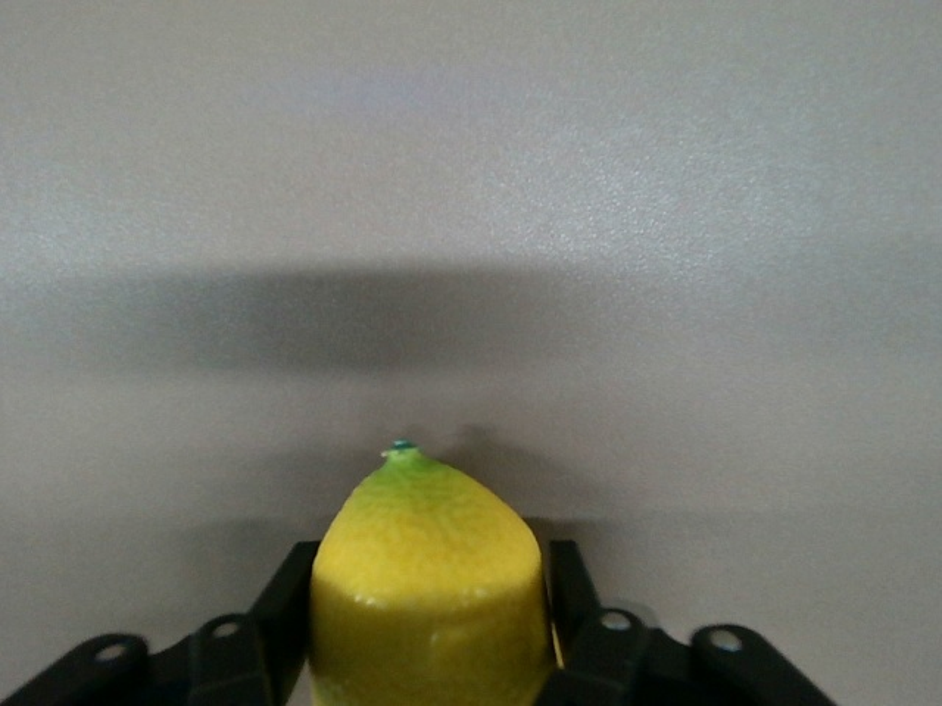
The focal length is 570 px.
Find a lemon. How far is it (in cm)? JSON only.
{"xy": [430, 596], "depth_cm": 11.3}
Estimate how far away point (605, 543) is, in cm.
16.4
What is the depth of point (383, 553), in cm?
12.0
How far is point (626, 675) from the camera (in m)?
0.092
